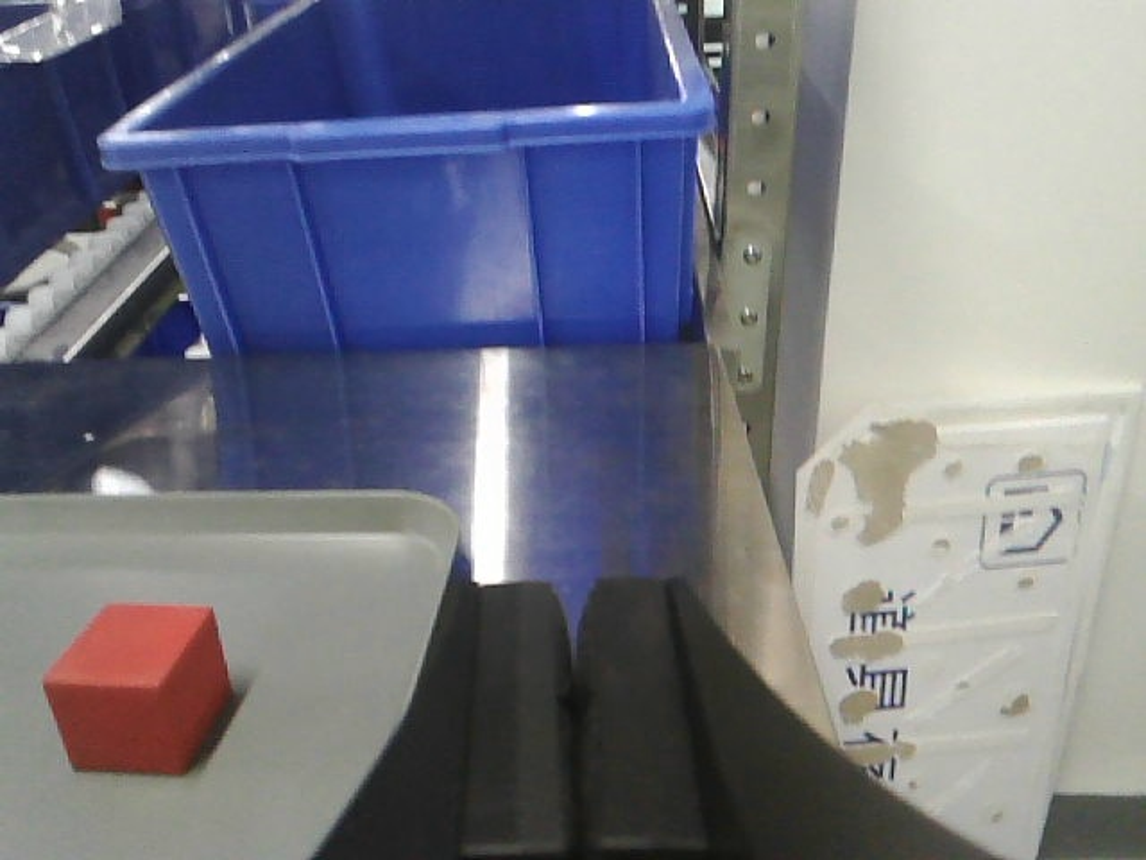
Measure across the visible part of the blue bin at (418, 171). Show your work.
Actual size ≈ 31.5 cm
Edges: (145, 180), (692, 164)
Size in the image = √((692 - 145)² + (180 - 164)²) = 547 px
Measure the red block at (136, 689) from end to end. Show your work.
Actual size ≈ 4.9 cm
Edges: (136, 604), (136, 771)
Size in the image = 771 - 604 = 167 px
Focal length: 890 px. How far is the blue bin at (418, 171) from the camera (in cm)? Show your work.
Distance = focal length · actual size / size in the image = 890 · 31.5 / 547 = 51.3 cm
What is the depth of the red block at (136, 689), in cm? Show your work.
Distance = focal length · actual size / size in the image = 890 · 4.9 / 167 = 26.1 cm
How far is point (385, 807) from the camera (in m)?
0.07
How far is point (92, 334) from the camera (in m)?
0.65
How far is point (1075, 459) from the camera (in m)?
0.84
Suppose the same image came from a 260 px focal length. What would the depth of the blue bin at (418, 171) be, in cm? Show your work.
Distance = focal length · actual size / size in the image = 260 · 31.5 / 547 = 15.0 cm
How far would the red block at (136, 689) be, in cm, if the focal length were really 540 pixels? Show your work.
Distance = focal length · actual size / size in the image = 540 · 4.9 / 167 = 15.8 cm
